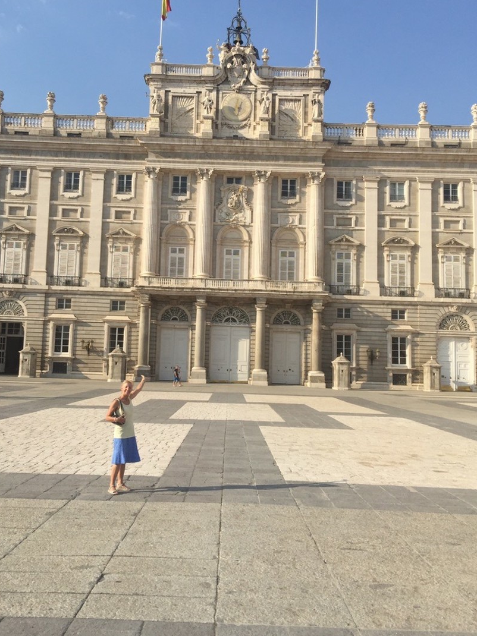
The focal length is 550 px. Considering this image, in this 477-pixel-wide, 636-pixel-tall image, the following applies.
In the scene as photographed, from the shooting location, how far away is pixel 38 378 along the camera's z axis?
36380 mm

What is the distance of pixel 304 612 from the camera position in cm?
389

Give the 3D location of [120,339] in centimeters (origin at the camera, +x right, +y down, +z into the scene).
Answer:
(-843, 154, 3889)

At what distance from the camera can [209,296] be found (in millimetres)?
37834

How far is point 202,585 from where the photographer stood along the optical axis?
4.29 meters

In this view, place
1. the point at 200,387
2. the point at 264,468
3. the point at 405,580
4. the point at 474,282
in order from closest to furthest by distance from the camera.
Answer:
1. the point at 405,580
2. the point at 264,468
3. the point at 200,387
4. the point at 474,282

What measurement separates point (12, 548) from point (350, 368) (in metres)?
34.9

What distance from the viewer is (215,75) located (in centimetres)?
3980

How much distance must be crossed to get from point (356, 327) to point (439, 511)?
32.9 metres

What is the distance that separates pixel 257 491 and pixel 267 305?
3122cm

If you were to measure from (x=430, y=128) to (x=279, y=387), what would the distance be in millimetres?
22408

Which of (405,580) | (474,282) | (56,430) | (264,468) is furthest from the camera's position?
(474,282)

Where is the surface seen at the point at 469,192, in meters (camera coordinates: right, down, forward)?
(16.73, -9.13, 40.07)

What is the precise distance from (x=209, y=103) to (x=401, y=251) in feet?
57.5

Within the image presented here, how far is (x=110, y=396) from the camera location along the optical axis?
2344 cm

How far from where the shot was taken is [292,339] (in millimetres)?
38988

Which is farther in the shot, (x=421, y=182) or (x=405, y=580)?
(x=421, y=182)

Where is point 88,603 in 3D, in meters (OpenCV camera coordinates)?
(-1.05, 2.01, 3.87)

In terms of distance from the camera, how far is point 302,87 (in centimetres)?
4007

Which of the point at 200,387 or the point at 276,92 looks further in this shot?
the point at 276,92

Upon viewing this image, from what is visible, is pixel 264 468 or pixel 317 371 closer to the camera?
pixel 264 468

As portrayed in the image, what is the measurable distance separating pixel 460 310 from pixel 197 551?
38.0 metres

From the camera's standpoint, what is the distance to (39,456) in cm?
908
